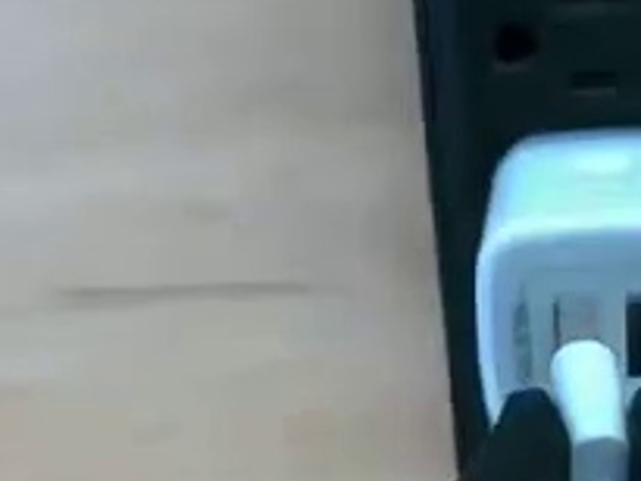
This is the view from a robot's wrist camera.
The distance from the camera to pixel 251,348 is 21.3 centimetres.
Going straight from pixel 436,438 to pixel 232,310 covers 4.9 centimetres.
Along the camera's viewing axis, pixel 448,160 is 15.7 centimetres out.
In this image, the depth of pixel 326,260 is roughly 20.4 centimetres.
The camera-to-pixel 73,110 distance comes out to 20.5 centimetres.
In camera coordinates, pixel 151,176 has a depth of 20.6 centimetres.
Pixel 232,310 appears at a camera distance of 21.1 centimetres.
